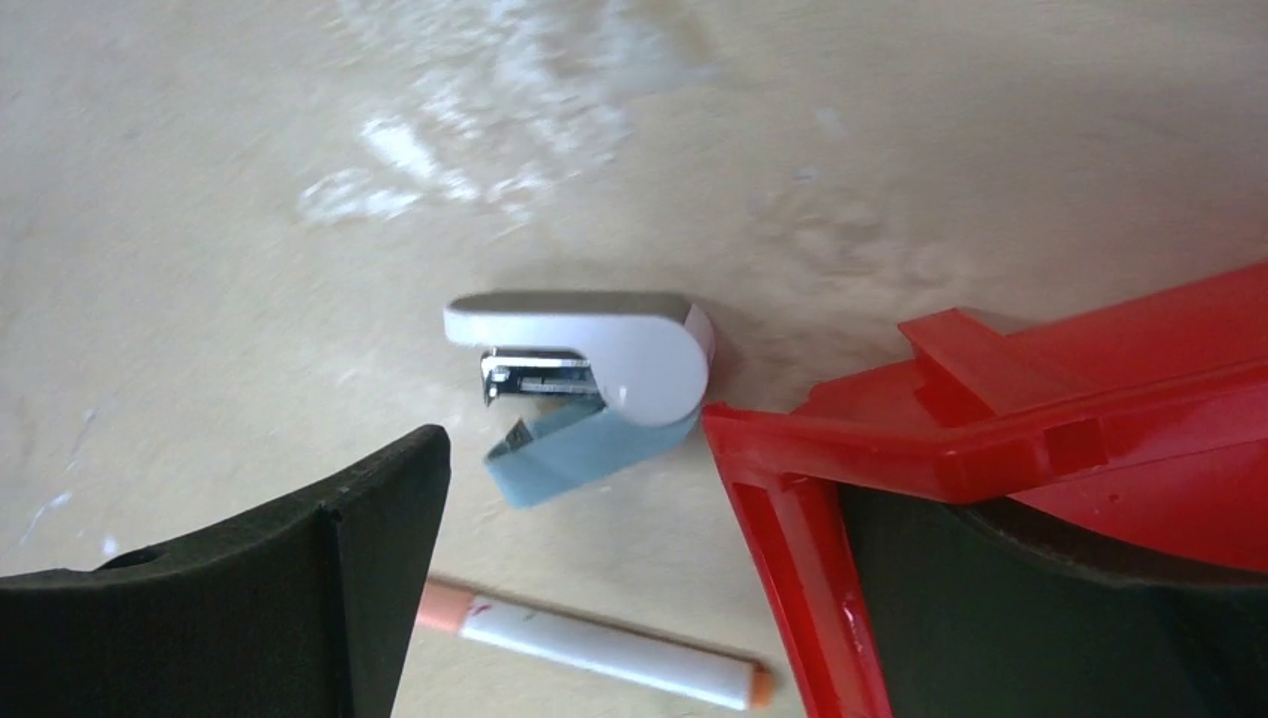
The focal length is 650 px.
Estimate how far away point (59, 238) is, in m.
0.189
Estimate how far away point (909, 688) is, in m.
0.107
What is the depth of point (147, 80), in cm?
17.2
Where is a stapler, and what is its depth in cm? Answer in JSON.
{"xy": [604, 352], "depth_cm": 16.0}
